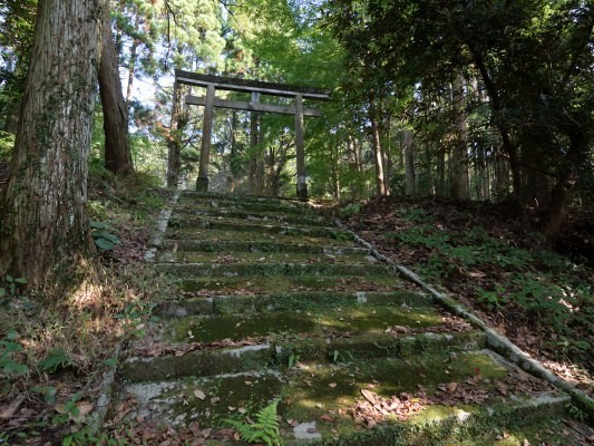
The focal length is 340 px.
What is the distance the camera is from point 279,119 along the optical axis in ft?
39.0

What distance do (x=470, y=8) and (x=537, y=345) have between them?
490 centimetres

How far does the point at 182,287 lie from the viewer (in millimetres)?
3484

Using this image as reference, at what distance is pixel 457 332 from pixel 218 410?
2368 mm

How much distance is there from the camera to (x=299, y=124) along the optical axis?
30.6 feet

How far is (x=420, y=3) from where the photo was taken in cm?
556

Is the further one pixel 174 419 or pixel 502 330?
pixel 502 330

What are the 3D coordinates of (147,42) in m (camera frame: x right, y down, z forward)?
(-5.40, -6.50, 12.30)

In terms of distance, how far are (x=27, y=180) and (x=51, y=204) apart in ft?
0.86

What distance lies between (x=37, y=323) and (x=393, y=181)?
70.2 ft

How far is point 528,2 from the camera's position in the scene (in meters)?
5.36

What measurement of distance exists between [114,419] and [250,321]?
4.41 feet

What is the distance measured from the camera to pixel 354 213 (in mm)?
7082

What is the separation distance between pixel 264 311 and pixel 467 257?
3.21 metres

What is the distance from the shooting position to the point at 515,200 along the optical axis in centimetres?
666

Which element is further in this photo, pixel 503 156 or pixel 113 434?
pixel 503 156

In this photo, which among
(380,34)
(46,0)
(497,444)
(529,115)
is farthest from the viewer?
(380,34)

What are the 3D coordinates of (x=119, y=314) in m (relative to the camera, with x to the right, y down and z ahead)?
(-1.47, 0.76, 2.82)

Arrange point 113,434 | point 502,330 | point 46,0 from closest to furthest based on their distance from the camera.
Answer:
point 113,434 < point 46,0 < point 502,330

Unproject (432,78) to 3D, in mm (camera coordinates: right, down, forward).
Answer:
(2595, -2760, 6599)

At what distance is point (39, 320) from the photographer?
2.51 metres

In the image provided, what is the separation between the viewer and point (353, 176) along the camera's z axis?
12.1 metres
